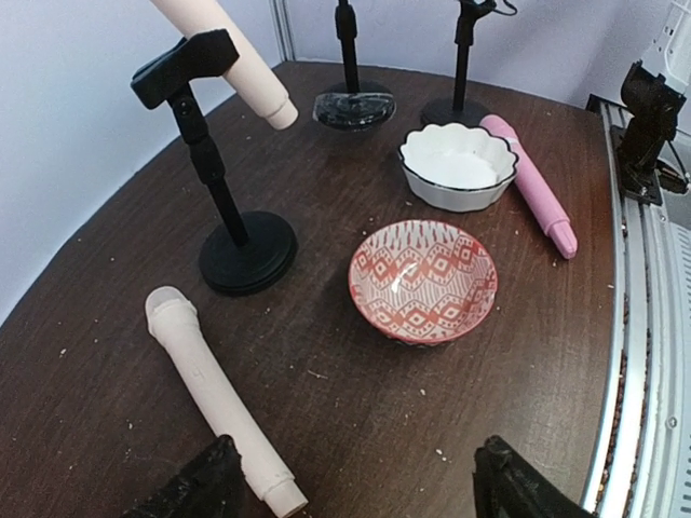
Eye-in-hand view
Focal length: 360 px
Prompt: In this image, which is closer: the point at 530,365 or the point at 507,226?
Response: The point at 530,365.

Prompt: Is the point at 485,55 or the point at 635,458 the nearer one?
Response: The point at 635,458.

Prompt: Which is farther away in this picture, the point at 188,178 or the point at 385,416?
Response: The point at 188,178.

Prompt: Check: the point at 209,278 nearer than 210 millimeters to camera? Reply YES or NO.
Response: NO.

